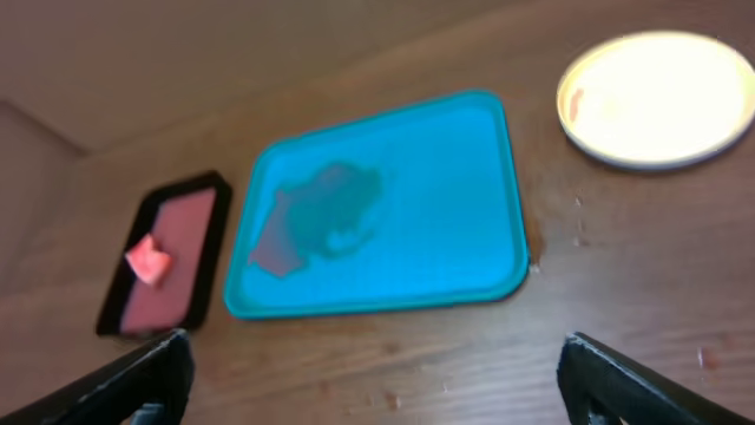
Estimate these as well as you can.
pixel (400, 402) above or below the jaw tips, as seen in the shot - Below.
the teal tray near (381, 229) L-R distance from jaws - 0.007 meters to the right.
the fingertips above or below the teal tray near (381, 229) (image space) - Below.
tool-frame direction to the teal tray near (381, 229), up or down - Down.
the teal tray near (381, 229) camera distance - 0.508 meters.
